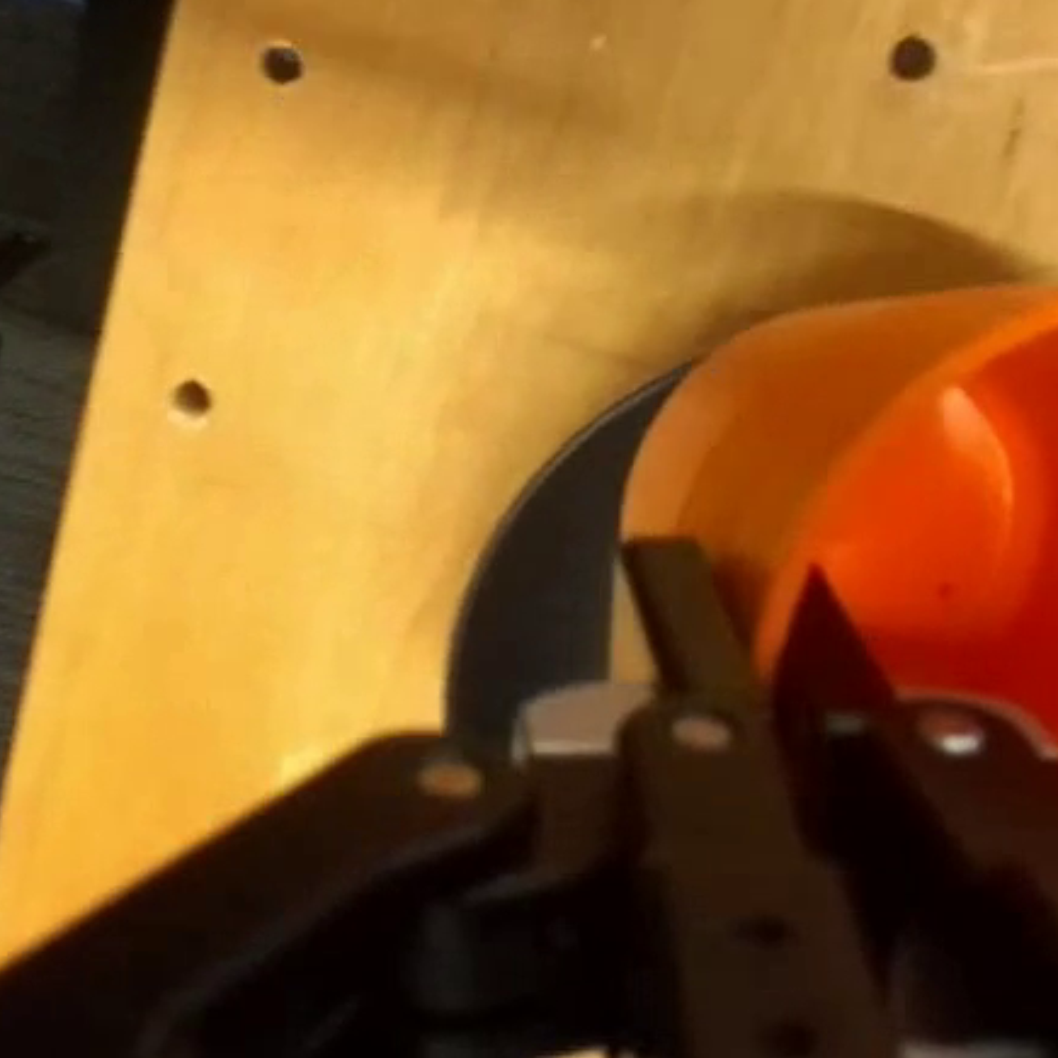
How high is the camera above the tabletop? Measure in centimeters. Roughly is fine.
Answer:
38 centimeters
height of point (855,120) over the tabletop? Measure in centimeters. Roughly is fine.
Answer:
0 centimeters
